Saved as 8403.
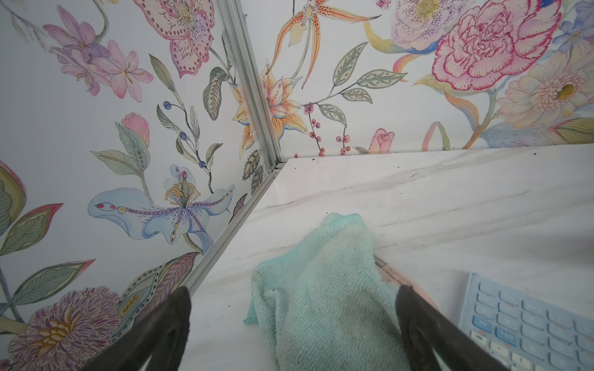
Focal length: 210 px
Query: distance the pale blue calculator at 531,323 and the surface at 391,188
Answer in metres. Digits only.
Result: 0.203
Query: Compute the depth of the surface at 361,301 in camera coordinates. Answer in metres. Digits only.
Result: 0.134
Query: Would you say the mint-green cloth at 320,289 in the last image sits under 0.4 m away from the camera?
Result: yep
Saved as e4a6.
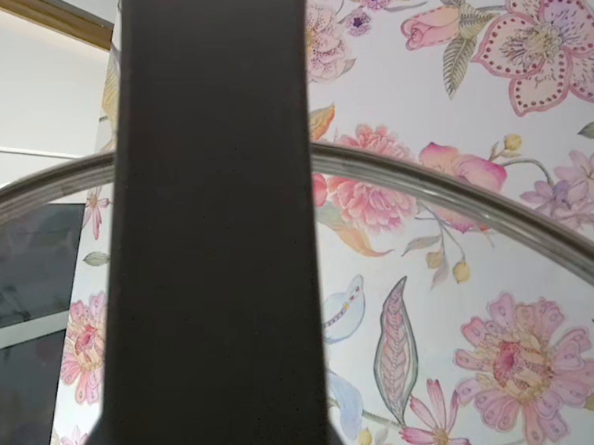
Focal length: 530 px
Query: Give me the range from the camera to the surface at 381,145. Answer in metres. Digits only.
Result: 0.705
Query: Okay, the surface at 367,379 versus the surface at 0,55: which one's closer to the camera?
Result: surface at 367,379
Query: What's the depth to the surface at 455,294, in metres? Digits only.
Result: 0.690
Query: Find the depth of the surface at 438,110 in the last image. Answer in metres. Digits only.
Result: 0.679
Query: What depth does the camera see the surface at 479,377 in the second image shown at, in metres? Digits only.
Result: 0.689
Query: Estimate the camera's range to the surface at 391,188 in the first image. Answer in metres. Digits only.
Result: 0.334
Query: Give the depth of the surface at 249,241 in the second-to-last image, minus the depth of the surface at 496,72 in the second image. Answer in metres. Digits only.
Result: -0.346
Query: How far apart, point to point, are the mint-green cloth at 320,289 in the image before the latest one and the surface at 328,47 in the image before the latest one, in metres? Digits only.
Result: 0.418
